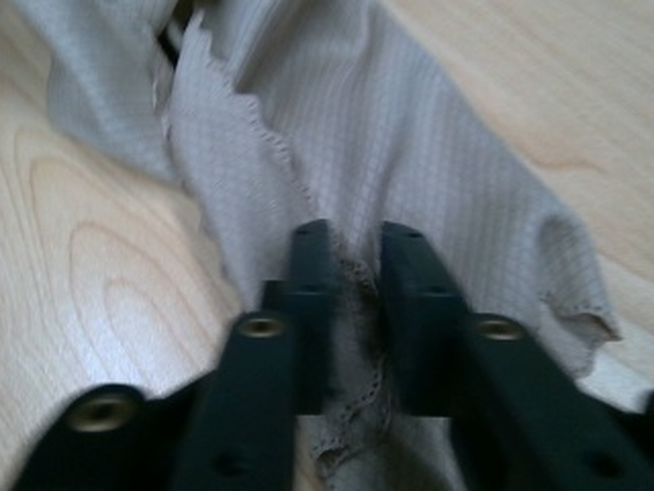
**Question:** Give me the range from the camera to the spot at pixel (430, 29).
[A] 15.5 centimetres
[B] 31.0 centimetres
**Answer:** [A] 15.5 centimetres

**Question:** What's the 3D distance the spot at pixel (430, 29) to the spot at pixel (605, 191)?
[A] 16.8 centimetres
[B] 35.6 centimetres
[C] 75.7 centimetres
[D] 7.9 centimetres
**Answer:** [D] 7.9 centimetres

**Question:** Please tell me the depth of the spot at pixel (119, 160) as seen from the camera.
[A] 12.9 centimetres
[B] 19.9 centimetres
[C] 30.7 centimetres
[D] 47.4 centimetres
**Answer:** [A] 12.9 centimetres

